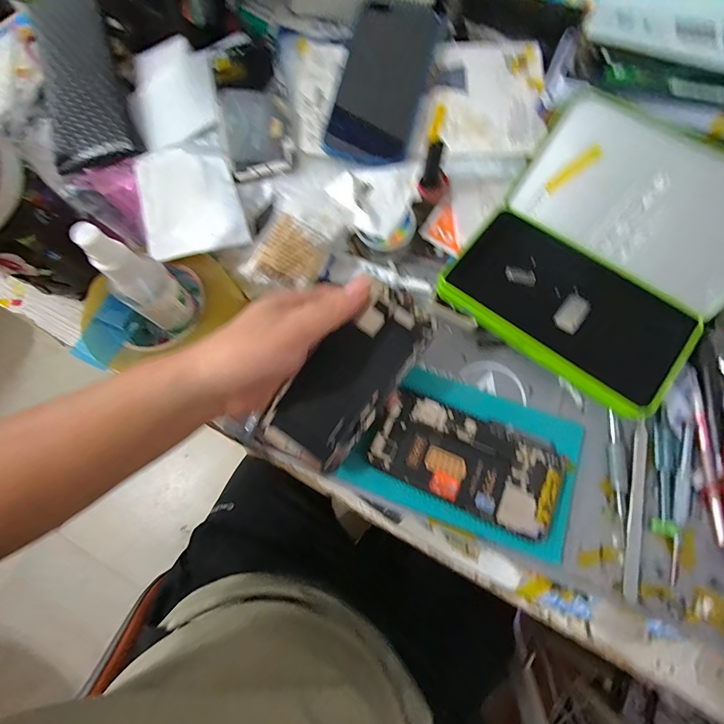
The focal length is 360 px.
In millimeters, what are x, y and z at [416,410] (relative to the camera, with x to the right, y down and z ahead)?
(45, 40, 296)

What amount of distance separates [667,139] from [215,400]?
15.46 inches

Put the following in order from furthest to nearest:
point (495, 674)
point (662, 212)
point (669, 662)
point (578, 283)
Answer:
point (495, 674), point (578, 283), point (662, 212), point (669, 662)

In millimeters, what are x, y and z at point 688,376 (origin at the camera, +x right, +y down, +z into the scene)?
(275, 12, 300)

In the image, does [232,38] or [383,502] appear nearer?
[383,502]

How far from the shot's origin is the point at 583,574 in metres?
0.266

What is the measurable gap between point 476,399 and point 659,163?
237mm

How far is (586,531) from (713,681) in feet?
0.398

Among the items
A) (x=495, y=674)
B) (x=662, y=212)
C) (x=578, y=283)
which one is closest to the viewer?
(x=662, y=212)

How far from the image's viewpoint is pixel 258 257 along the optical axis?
30.2 cm

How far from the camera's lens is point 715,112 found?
27.3 cm

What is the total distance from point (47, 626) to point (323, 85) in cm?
129.7

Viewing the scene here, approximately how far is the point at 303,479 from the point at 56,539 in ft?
3.271

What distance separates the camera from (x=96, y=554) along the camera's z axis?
0.931 m

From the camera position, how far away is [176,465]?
1.033 metres

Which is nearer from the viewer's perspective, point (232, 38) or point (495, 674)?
point (232, 38)

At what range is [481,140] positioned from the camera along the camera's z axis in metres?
0.339

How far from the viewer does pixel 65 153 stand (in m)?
0.352

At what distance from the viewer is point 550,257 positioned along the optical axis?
344 millimetres

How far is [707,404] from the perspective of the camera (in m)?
0.291

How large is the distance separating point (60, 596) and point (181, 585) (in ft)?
2.478

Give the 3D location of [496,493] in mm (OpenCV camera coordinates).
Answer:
(103, 101, 273)

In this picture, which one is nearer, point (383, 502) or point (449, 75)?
point (383, 502)
